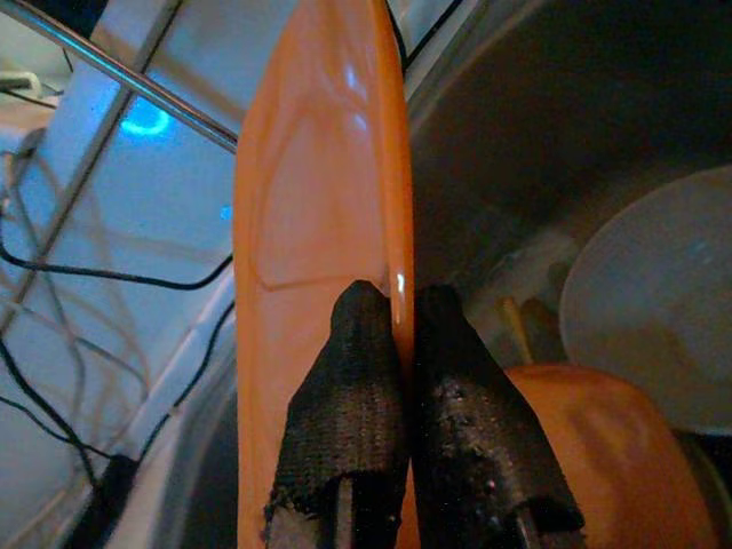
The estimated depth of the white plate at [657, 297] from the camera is 30 cm.
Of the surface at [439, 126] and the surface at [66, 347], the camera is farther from the surface at [66, 347].
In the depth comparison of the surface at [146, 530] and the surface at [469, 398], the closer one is the surface at [469, 398].
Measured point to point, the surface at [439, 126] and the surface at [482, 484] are 34 cm apart.
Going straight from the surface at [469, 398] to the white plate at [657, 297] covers 30 cm.
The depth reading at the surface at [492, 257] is 41 cm.
